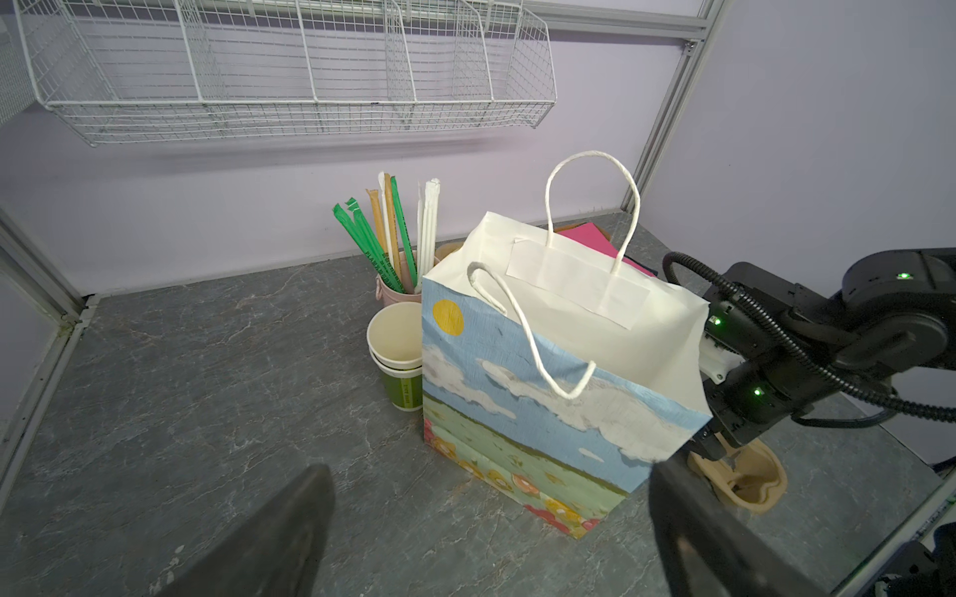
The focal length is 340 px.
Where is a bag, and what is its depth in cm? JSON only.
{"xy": [595, 399], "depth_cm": 23.2}
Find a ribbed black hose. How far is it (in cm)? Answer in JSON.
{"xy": [784, 339], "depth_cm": 28.5}
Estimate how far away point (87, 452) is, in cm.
39.0
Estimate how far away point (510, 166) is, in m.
0.745
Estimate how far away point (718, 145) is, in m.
0.735
